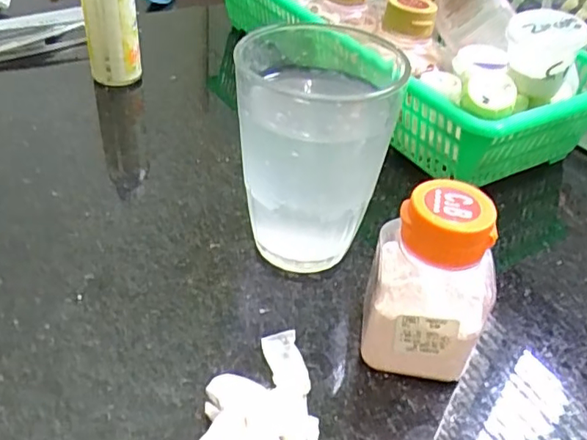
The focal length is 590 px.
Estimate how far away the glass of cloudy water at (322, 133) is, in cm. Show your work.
Endpoints: (319, 23), (319, 272)
Physical size: about 10.7 cm
Size in pixels = 272 - 23 = 249 px
Distance = focal length * physical size / size in pixels = 590 * 10.7 / 249 = 25.4 cm
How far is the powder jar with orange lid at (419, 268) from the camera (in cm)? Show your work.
Endpoints: (453, 179), (419, 378)
Physical size: about 7.4 cm
Size in pixels = sqrt((453 - 419)^2 + (378 - 179)^2) = 202 px
Distance = focal length * physical size / size in pixels = 590 * 7.4 / 202 = 21.6 cm
